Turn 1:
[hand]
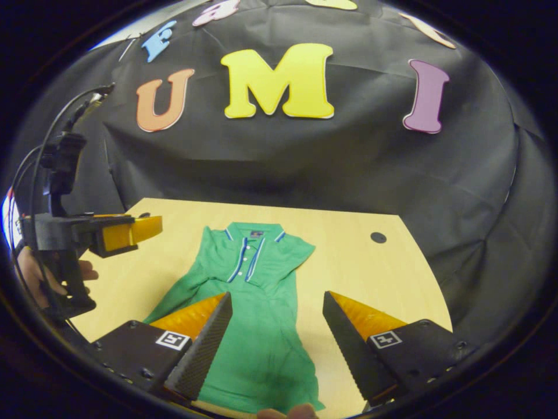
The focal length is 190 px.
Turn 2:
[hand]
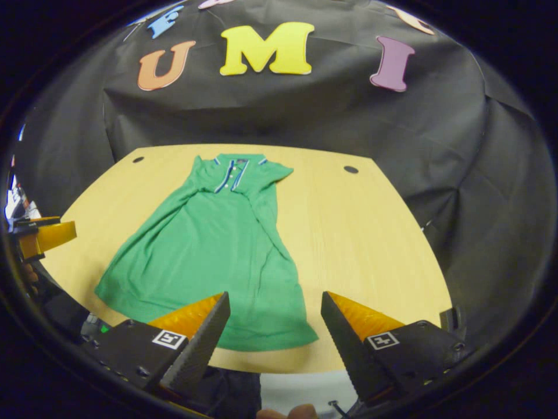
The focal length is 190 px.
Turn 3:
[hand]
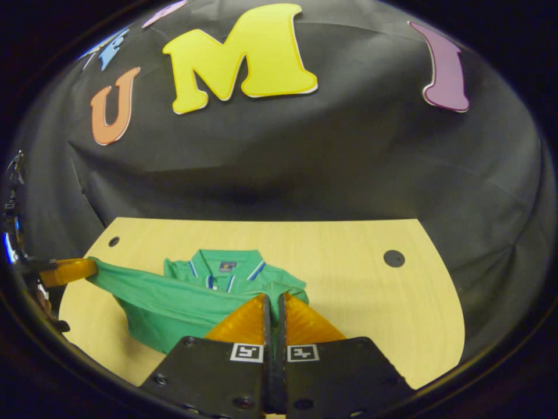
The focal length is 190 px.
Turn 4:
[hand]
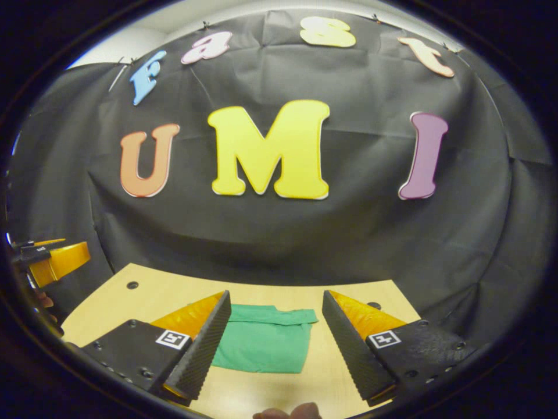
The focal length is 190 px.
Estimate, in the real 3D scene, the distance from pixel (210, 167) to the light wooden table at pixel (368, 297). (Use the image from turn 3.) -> Roughly 19.2 inches.
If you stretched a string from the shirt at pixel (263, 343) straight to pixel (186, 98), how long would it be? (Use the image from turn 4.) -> My estimate is 34.1 inches.
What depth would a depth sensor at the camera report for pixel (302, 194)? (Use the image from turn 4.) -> 19.9 inches from the camera.
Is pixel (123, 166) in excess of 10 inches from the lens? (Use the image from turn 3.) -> Yes
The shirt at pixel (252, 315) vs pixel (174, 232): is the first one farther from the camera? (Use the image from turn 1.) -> No
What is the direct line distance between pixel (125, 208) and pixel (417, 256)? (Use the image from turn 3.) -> Roughly 42.4 inches in a straight line.
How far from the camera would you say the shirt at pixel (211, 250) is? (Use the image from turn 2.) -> Roughly 12.1 inches.
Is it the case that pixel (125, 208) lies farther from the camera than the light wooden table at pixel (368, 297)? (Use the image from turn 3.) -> Yes
